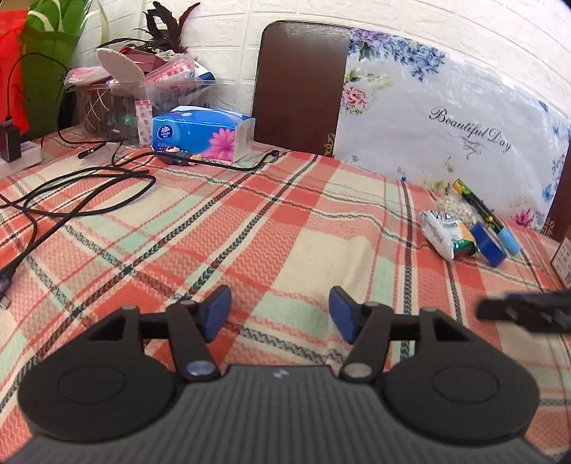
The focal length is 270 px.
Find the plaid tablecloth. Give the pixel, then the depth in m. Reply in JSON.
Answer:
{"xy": [271, 228], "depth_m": 0.227}

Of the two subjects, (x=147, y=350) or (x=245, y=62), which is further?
(x=245, y=62)

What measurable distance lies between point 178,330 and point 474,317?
0.690 ft

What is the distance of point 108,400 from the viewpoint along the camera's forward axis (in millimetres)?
42

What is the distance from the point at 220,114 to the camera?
0.343m

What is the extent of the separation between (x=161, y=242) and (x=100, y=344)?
13.8cm

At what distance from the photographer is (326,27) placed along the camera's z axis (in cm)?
35.7

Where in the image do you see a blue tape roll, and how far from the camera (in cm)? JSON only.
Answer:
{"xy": [489, 246], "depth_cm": 21.2}

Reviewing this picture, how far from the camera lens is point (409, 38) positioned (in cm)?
32.5

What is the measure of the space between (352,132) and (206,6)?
1.390ft

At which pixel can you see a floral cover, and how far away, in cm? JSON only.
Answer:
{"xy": [446, 114], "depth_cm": 34.5}

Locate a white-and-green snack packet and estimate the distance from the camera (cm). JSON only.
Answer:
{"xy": [446, 232], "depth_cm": 21.9}

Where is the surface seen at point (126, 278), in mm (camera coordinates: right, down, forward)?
(-100, 32, 154)

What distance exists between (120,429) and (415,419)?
0.061m

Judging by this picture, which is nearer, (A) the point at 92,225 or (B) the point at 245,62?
(A) the point at 92,225

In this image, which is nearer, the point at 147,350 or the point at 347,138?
the point at 147,350

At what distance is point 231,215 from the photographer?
23.7 cm

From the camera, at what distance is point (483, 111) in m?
0.314

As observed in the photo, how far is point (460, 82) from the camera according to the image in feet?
1.018

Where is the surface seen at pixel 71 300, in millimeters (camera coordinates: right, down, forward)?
(-130, 45, 126)

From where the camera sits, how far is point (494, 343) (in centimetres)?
13.8

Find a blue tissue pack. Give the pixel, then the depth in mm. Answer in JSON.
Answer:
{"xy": [200, 134], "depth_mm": 331}

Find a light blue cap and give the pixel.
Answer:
(509,241)
